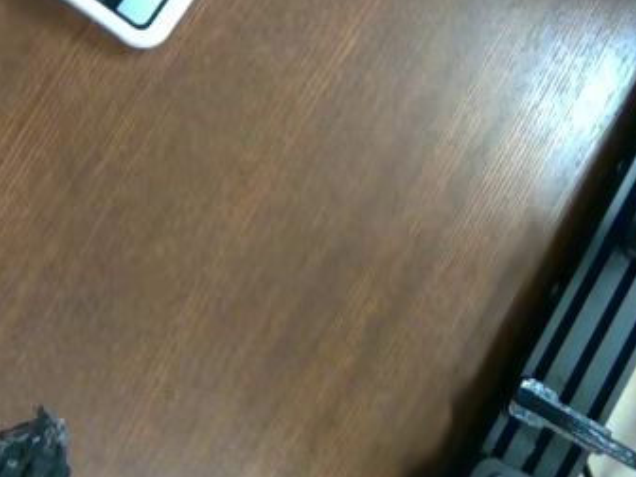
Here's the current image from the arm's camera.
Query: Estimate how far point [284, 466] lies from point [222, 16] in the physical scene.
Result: 21.9 centimetres.
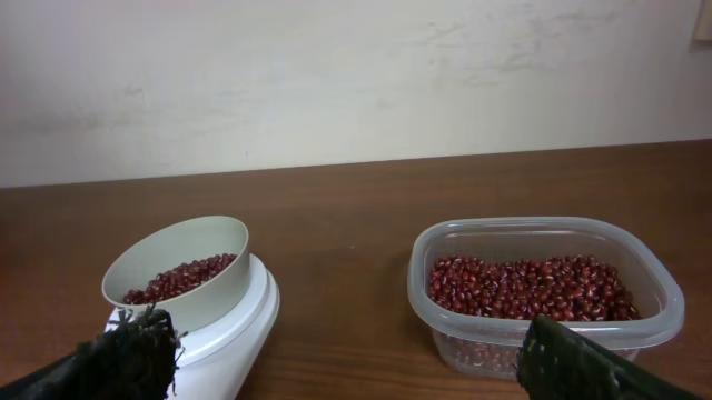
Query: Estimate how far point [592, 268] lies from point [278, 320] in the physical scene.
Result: 26.9 centimetres.
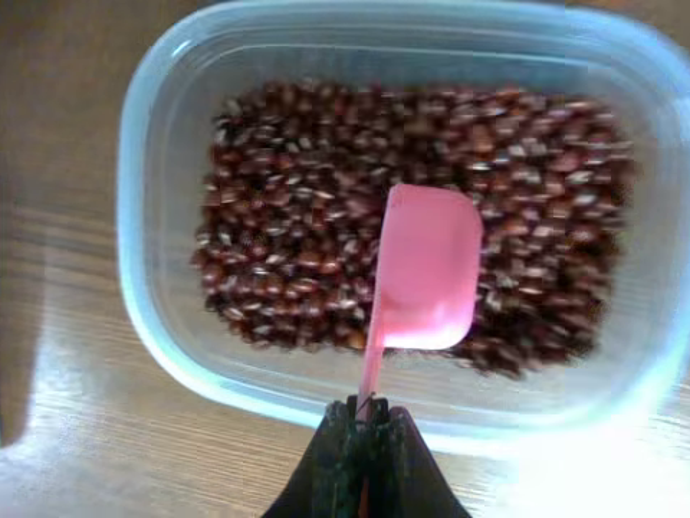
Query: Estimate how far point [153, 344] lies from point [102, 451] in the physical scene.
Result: 14.9 centimetres.
